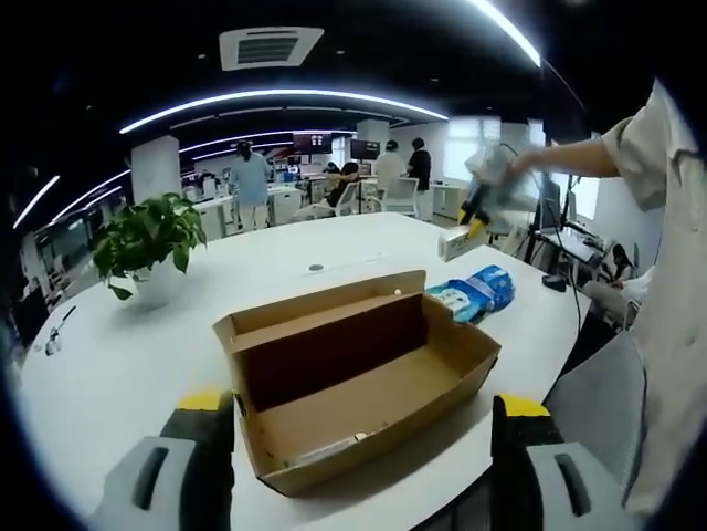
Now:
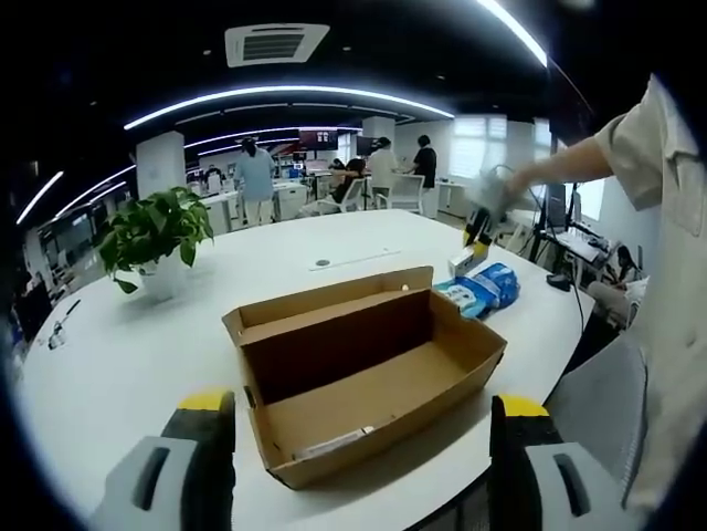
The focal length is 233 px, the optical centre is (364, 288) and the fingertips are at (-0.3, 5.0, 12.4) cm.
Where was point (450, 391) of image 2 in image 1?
[443, 396]
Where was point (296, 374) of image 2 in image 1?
[288, 381]
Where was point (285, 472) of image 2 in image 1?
[277, 480]
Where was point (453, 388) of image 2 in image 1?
[447, 394]
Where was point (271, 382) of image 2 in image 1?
[262, 389]
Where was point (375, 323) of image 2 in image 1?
[367, 328]
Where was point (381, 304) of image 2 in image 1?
[374, 309]
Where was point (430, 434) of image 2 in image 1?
[424, 439]
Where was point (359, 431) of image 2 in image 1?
[351, 438]
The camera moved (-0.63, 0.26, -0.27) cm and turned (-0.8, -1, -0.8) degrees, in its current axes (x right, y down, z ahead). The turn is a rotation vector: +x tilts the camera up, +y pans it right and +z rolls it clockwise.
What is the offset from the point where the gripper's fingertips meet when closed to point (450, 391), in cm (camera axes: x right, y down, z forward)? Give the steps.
In image 1: (443, 396)
Lens distortion: too large to triangulate
Depth ≈ 20.1 cm
Right of the camera ≈ 8.4 cm
Down from the camera ≈ 10.0 cm
From the fingertips = (right, down, depth) - fingertips = (8.4, 10.0, 20.1) - (-0.3, 5.0, 12.4) = (8.7, 5.0, 7.7) cm
Between the fingers? no
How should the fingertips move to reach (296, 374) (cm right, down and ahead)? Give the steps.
In image 1: (288, 381)
Lens distortion: small
Without the rotation = (288, 381) rotated by (0.8, 1, 0.8) degrees = (292, 376)
Disparity in x = 292 - 296 = -4 px, too small to triangulate
Depth ≈ 29.0 cm
Right of the camera ≈ -9.1 cm
Down from the camera ≈ 11.5 cm
From the fingertips = (right, down, depth) - fingertips = (-9.1, 11.5, 29.0) - (-0.3, 5.0, 12.4) = (-8.8, 6.5, 16.6) cm
Between the fingers? no
